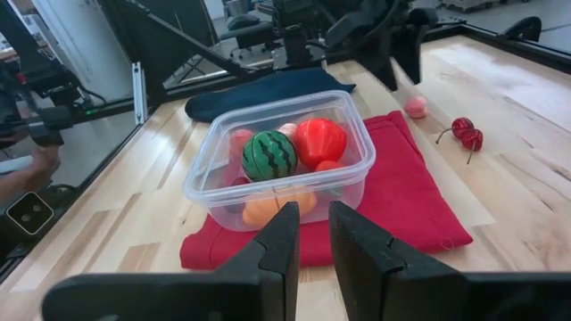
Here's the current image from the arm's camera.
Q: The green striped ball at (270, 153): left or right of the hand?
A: Left.
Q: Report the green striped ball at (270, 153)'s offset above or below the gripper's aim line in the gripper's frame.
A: 0.041 m down.
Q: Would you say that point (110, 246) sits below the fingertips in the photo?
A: Yes.
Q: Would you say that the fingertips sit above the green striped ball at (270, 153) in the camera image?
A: No.
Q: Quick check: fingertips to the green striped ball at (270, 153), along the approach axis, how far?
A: Approx. 0.187 m.
